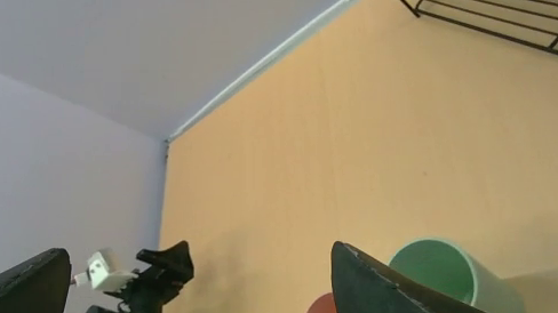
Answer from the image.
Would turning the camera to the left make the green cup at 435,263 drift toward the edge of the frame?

yes

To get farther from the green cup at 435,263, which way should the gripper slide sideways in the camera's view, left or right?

left

